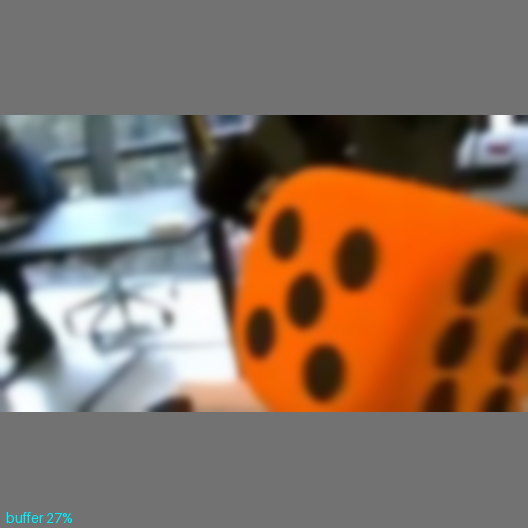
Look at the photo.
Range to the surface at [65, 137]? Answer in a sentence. The surface at [65, 137] has a depth from the camera of 3.96 m.
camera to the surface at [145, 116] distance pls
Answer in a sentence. From where the picture was taken, the surface at [145, 116] is about 3.76 m away.
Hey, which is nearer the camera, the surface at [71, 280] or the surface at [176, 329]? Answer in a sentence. Of the two, the surface at [71, 280] and the surface at [176, 329], the one nearest the camera is the surface at [176, 329].
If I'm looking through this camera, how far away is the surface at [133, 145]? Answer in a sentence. The camera sees the surface at [133, 145] at a depth of 3.84 m.
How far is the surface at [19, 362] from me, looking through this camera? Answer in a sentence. In this image, the depth of the surface at [19, 362] is roughly 3.48 m.
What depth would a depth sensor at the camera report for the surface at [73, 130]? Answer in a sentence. The surface at [73, 130] lies at roughly 3.93 m from the camera.
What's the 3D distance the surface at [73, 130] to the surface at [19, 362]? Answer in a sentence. As the crow flies, the surface at [73, 130] to the surface at [19, 362] is 1.48 m.
